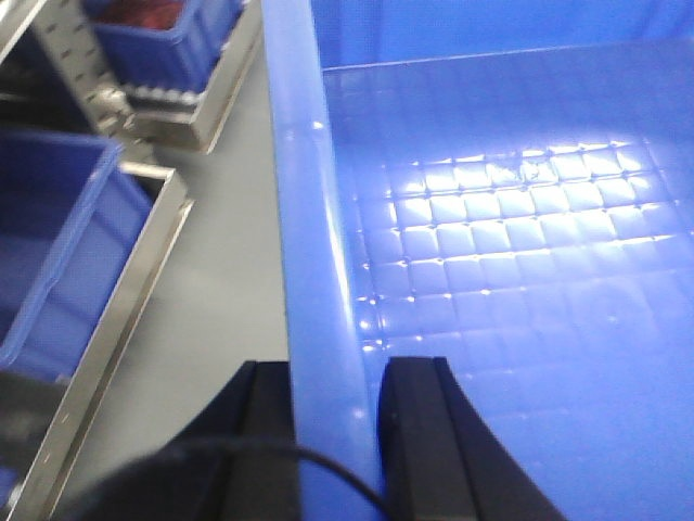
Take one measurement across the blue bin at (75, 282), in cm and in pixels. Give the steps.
Actual size ≈ 39.2 cm
Edge pixels: (75, 136), (75, 368)
Size in the image = 368 - 136 = 232 px
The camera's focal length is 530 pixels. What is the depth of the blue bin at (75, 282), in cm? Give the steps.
Depth = focal length * actual size / size in the image = 530 * 39.2 / 232 = 89.6 cm
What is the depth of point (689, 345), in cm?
25.2
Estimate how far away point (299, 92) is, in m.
0.14
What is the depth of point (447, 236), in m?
0.30
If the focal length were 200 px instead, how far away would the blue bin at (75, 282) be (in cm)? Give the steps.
Depth = focal length * actual size / size in the image = 200 * 39.2 / 232 = 33.8 cm
